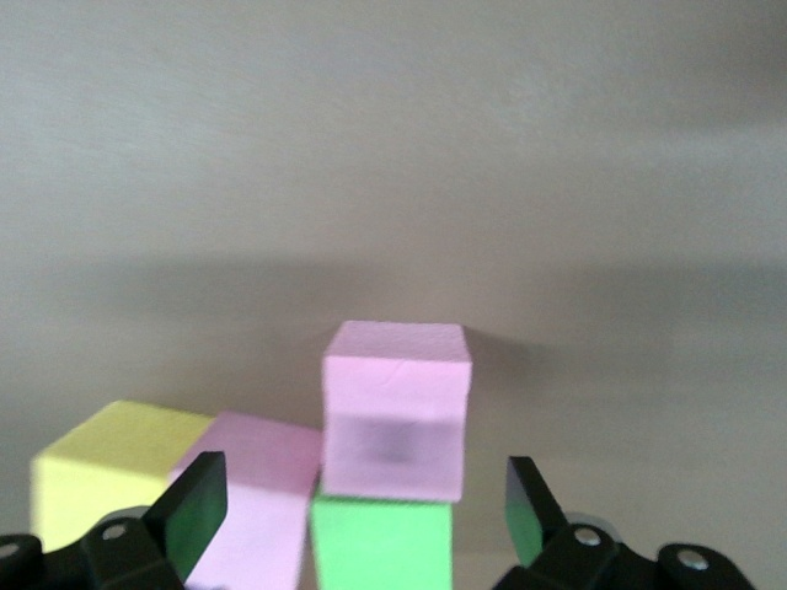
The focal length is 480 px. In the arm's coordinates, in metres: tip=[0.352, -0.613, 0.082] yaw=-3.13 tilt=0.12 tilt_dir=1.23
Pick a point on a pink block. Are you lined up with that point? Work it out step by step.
Pink block: pixel (395, 377)
Going straight down, the gripper lands at: (374, 439)
Error right in the image: about 0.009 m
Error up in the image: about 0.027 m
Image right, in the arm's axes = (cos(yaw), sin(yaw)) = (cos(-3.13), sin(-3.13)) = (-1.000, -0.012)
Image up, in the arm's axes = (-sin(yaw), cos(yaw)) = (0.012, -1.000)
Move = error right * image right + error up * image up = 0.009 * (-1.000, -0.012) + 0.027 * (0.012, -1.000) = (-0.009, -0.027) m
Target = tip + move = (0.352, -0.613) + (-0.009, -0.027) = (0.343, -0.640) m
Length of the move = sqrt((-0.009)^2 + (-0.027)^2) = 0.028 m
Lined up (within 0.02 m)? 0.028 >= 0.02, so no
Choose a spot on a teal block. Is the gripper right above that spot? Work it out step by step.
Teal block: pixel (373, 543)
Going straight down, the gripper lands at: (374, 439)
Error right in the image: about -0.003 m
Error up in the image: about -0.050 m
Image right, in the arm's axes = (cos(yaw), sin(yaw)) = (cos(-3.13), sin(-3.13)) = (-1.000, -0.012)
Image up, in the arm's axes = (-sin(yaw), cos(yaw)) = (0.012, -1.000)
Move = error right * image right + error up * image up = -0.003 * (-1.000, -0.012) + (-0.050) * (0.012, -1.000) = (0.002, 0.050) m
Target = tip + move = (0.352, -0.613) + (0.002, 0.050) = (0.354, -0.563) m
Length of the move = sqrt(0.002^2 + 0.050^2) = 0.050 m
Lined up (within 0.02 m)? 0.050 >= 0.02, so no
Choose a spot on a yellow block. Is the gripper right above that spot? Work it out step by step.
Yellow block: pixel (111, 466)
Going straight down, the gripper lands at: (374, 439)
Error right in the image: about -0.117 m
Error up in the image: about -0.017 m
Image right, in the arm's axes = (cos(yaw), sin(yaw)) = (cos(-3.13), sin(-3.13)) = (-1.000, -0.012)
Image up, in the arm's axes = (-sin(yaw), cos(yaw)) = (0.012, -1.000)
Move = error right * image right + error up * image up = -0.117 * (-1.000, -0.012) + (-0.017) * (0.012, -1.000) = (0.117, 0.018) m
Target = tip + move = (0.352, -0.613) + (0.117, 0.018) = (0.469, -0.595) m
Length of the move = sqrt(0.117^2 + 0.018^2) = 0.118 m
Lined up (within 0.02 m)? 0.118 >= 0.02, so no
